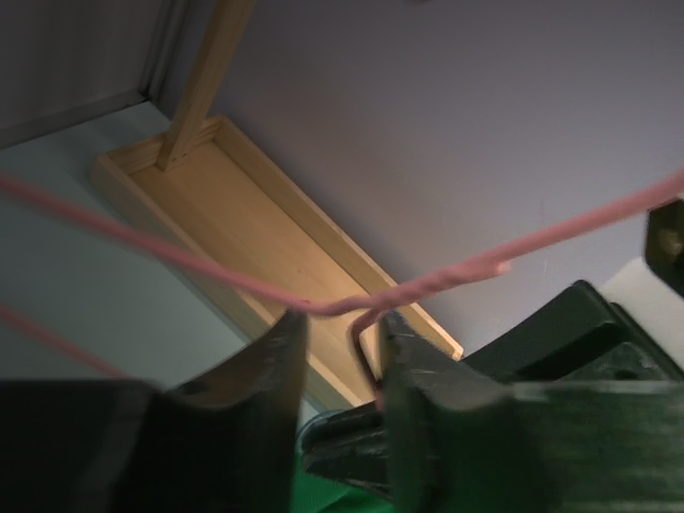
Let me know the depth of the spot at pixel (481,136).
22 in
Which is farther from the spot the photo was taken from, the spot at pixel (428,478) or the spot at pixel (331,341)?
The spot at pixel (331,341)
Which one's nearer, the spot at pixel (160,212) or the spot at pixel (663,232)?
The spot at pixel (663,232)
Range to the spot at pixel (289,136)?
27 in
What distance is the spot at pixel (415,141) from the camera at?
24 in
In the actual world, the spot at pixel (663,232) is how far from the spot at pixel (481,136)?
17 in
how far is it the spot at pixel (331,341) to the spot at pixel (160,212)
12 in
